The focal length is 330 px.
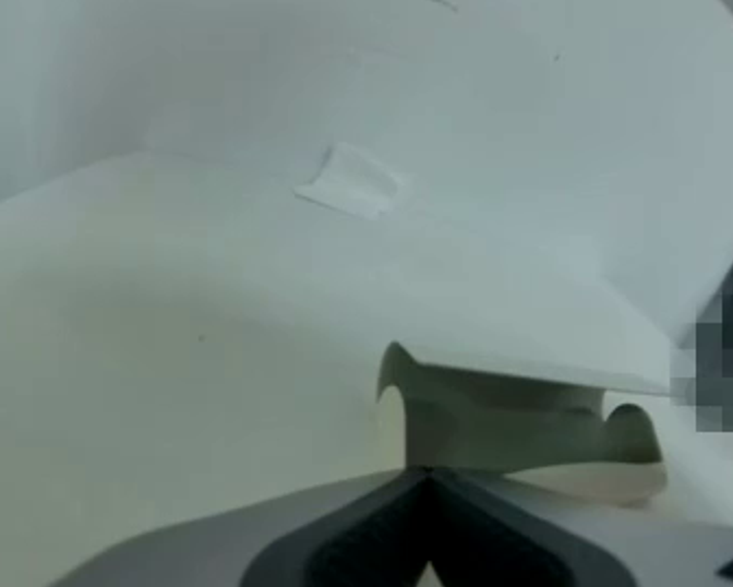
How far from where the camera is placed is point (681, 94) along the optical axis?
1.110ft

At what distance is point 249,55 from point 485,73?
0.30 m

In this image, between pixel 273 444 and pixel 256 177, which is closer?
pixel 273 444

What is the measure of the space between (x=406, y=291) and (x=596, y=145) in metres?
0.41

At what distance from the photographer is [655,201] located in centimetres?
44.0

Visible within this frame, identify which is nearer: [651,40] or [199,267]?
[199,267]

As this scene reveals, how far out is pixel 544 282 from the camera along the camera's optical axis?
0.39m

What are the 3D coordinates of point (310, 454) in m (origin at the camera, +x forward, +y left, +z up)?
(0.137, 0.026, -0.070)

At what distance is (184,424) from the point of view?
0.441 feet

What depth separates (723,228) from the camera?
45.0 centimetres

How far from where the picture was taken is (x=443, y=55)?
36.2cm

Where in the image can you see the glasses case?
(511, 424)

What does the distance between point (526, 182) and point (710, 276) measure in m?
0.57

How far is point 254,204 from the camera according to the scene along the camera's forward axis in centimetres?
34.9

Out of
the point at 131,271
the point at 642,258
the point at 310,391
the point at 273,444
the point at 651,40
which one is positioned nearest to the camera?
the point at 273,444

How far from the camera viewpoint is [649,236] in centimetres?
47.5

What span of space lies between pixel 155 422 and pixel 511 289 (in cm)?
33.5

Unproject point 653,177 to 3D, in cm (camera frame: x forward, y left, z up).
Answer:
(41.7, -48.1, 21.0)
